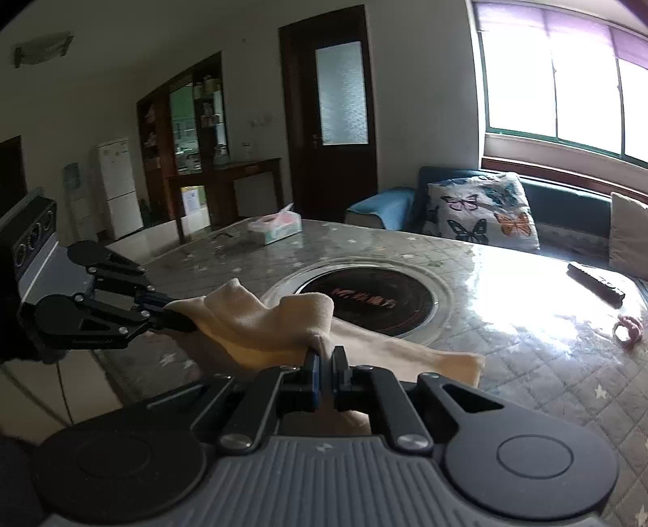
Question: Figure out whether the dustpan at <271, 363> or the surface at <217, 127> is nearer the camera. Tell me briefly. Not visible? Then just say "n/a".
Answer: n/a

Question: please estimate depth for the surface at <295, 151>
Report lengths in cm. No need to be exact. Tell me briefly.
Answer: It's about 263 cm away.

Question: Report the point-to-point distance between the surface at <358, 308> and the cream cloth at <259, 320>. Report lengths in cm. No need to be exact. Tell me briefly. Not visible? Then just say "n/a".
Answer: It comes to 30 cm.

